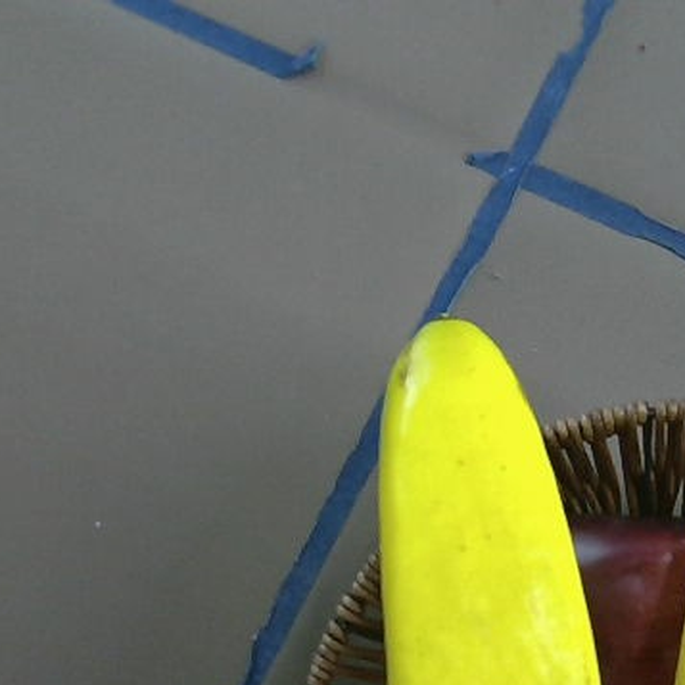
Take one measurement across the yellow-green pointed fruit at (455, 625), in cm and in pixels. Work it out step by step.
True size: about 3.1 cm
Endpoints: (386, 633), (585, 613)
Size in pixels = sqrt((585 - 386)^2 + (633 - 613)^2) = 200 px
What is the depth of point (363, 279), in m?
0.32
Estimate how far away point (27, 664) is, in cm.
32.7
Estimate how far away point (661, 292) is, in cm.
30.6
